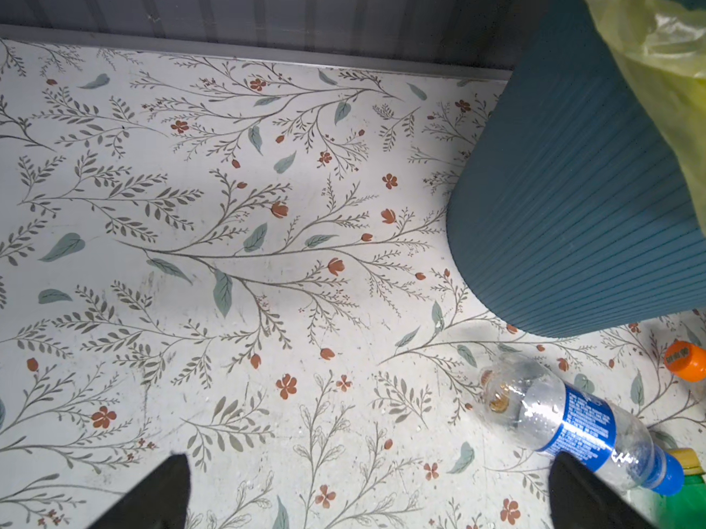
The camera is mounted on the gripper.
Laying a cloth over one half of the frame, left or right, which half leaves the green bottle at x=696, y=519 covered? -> Right.
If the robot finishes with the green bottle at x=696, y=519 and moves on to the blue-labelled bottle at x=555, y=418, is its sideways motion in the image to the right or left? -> Left.
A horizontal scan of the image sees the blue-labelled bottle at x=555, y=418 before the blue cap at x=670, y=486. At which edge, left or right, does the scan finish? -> Right.
